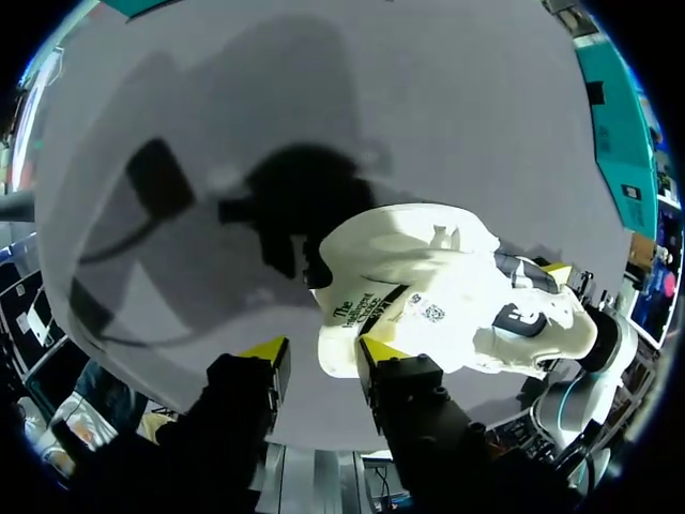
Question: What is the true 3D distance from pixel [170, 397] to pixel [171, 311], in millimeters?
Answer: 198 mm

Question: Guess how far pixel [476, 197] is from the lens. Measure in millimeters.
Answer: 169 mm

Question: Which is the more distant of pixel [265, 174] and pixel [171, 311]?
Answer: pixel [171, 311]

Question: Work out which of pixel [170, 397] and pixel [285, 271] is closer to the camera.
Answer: pixel [285, 271]

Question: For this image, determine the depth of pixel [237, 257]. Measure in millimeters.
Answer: 177 mm

